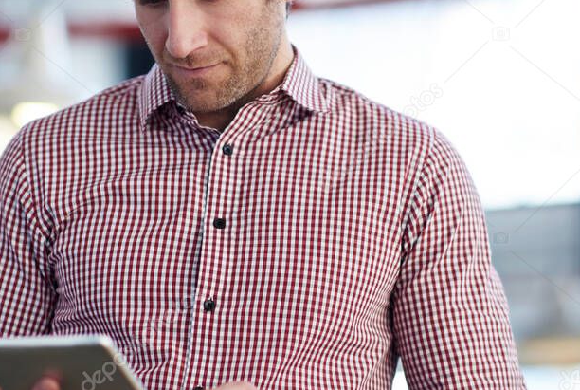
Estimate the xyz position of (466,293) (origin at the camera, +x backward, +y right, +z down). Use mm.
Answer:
(-1304, 216, 120)

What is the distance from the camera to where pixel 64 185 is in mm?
1354

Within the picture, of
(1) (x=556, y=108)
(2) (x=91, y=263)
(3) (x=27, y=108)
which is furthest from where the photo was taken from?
(1) (x=556, y=108)

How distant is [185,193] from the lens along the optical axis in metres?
1.32

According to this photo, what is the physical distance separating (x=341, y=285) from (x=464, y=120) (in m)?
2.42

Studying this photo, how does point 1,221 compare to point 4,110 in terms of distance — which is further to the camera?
point 4,110

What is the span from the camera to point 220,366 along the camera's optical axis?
4.01ft

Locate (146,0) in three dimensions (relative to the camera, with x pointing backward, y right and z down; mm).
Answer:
(-1375, -183, -248)

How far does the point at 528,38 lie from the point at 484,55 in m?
0.16

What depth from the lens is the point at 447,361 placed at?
4.20ft

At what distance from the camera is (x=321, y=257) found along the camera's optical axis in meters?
1.28

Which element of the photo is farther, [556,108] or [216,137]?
[556,108]

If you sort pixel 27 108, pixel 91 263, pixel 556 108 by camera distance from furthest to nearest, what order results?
pixel 556 108 > pixel 27 108 > pixel 91 263

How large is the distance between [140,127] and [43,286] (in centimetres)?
24

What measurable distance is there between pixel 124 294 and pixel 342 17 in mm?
2777

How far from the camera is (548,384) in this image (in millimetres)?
3483

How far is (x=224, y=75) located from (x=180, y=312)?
1.02ft

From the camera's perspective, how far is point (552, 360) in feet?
11.4

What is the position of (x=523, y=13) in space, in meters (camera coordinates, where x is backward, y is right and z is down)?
(-3.60, 0.79, -0.61)

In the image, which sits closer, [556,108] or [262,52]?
[262,52]

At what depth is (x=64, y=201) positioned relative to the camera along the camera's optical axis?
4.40ft

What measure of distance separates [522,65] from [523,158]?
0.31 m

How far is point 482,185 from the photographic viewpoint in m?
3.59
